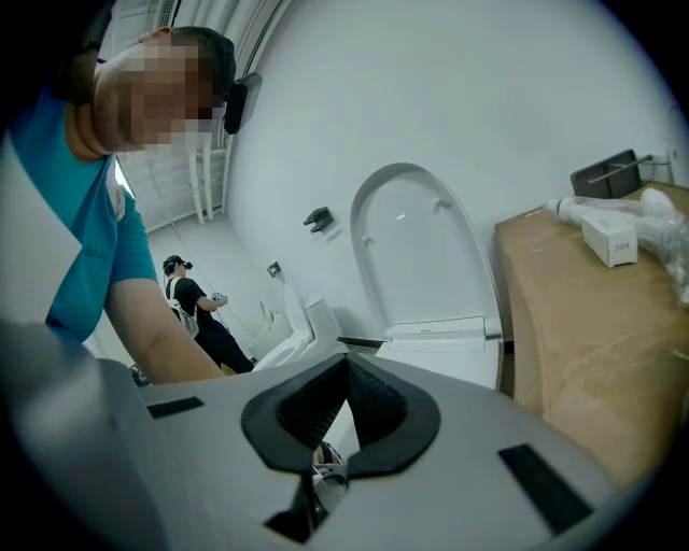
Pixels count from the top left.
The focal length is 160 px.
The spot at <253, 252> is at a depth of 2.20 m.
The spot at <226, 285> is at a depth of 2.23 m.
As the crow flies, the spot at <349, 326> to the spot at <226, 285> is 2.12 m.
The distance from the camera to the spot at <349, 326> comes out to 1.37 m.
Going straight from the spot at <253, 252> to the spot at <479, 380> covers 2.62 m.
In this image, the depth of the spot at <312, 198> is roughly 0.98 m.
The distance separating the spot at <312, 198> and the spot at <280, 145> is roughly 0.50 m.
